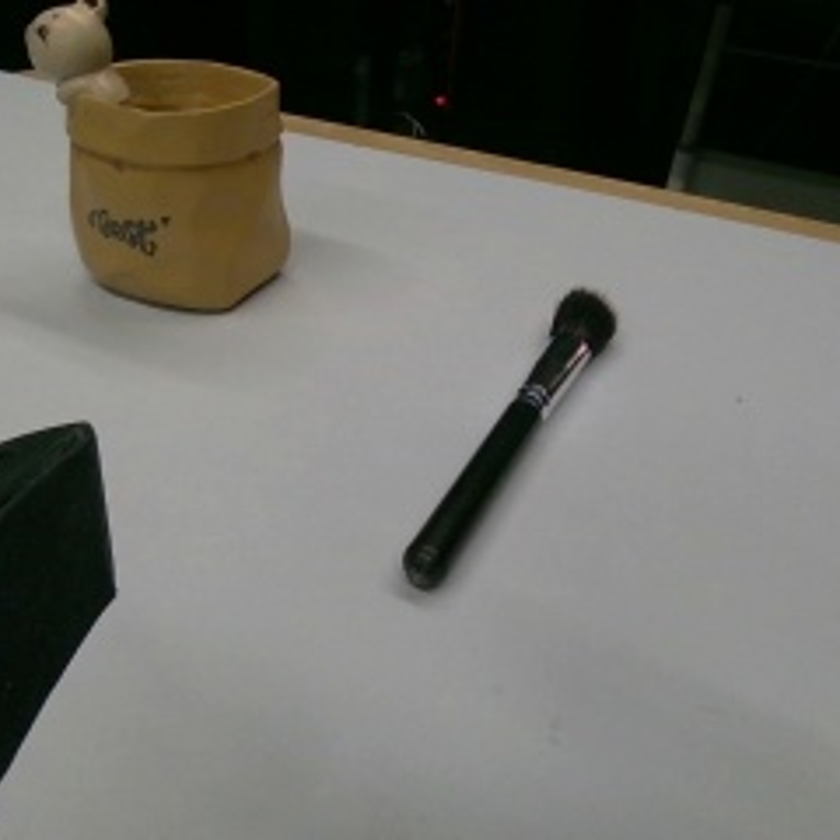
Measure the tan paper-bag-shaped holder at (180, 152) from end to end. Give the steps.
Physical span ≈ 7.7 cm
Endpoints: (70, 189), (276, 181)
Span in pixels = sqrt((276 - 70)^2 + (189 - 181)^2) = 206 px
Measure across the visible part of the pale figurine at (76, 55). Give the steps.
Physical span ≈ 2.6 cm
Endpoints: (35, 66), (110, 48)
Span in pixels = sqrt((110 - 35)^2 + (66 - 48)^2) = 77 px
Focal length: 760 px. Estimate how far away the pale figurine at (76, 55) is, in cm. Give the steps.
Depth = focal length * physical span / span in pixels = 760 * 2.6 / 77 = 25.7 cm
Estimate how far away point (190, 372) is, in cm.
26.3
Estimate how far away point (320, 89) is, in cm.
161.0
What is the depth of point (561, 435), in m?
0.240
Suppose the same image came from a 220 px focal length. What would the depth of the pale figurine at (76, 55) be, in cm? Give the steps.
Depth = focal length * physical span / span in pixels = 220 * 2.6 / 77 = 7.4 cm
